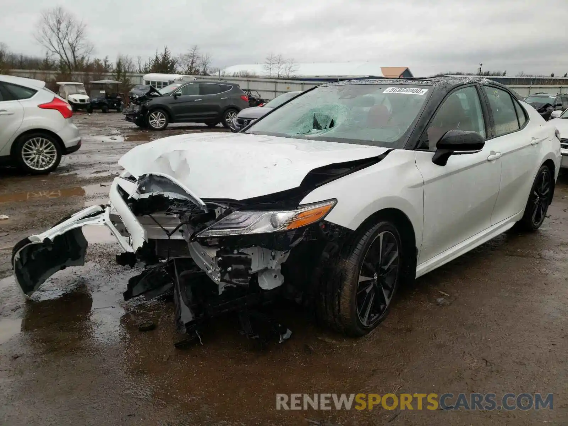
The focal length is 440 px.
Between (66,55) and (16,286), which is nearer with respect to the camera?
(16,286)

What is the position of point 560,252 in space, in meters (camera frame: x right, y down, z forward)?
(2.88, 0.42, 4.61)

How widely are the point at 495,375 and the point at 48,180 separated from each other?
7534mm

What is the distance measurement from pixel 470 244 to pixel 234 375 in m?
2.35

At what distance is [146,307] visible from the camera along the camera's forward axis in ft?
10.9

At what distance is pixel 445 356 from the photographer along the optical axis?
9.09ft

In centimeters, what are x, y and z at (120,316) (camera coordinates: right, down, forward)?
(-118, 75, 319)

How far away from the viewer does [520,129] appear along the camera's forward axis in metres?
4.45

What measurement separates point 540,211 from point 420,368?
3.40 m

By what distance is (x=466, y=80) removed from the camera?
12.8 feet

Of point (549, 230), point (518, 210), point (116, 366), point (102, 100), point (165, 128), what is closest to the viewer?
point (116, 366)

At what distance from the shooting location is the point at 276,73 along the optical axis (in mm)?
61406

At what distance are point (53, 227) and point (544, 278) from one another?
163 inches

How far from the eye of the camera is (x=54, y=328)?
3.01m

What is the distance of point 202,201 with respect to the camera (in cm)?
249

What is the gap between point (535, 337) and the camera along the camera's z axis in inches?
119

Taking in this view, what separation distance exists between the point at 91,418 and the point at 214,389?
0.62 m

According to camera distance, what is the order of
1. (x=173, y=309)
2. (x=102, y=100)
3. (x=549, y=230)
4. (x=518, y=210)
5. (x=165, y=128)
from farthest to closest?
(x=102, y=100) > (x=165, y=128) > (x=549, y=230) > (x=518, y=210) > (x=173, y=309)

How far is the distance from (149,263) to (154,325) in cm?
53

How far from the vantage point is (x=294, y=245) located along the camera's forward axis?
2.41 metres

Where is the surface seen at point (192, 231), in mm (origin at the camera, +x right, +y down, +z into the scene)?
(-539, 108, 2609)

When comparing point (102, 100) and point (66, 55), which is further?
point (66, 55)

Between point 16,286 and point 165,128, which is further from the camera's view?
point 165,128
